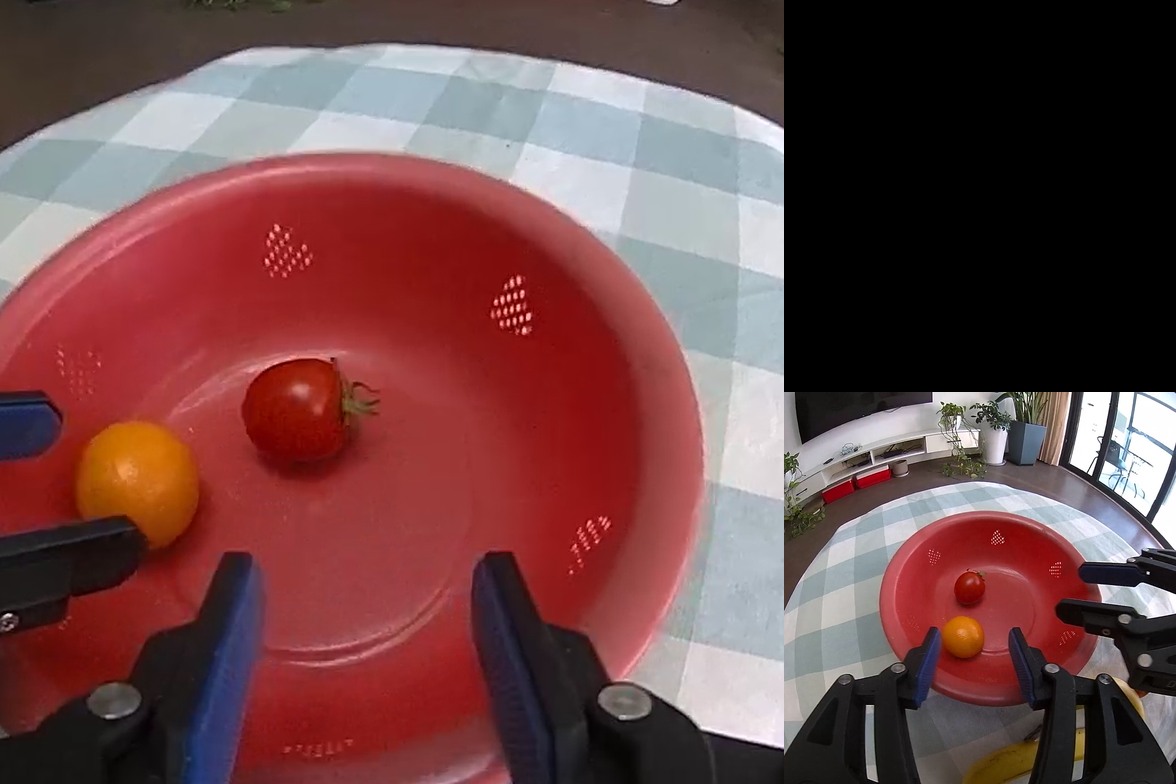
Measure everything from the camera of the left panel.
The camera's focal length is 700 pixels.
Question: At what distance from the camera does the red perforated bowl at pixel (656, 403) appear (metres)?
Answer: 0.148 m

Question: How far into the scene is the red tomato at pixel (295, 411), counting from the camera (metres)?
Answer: 0.197 m

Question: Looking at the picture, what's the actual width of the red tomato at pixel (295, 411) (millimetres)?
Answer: 35 mm

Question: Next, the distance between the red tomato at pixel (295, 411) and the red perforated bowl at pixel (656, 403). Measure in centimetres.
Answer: 9.9 cm

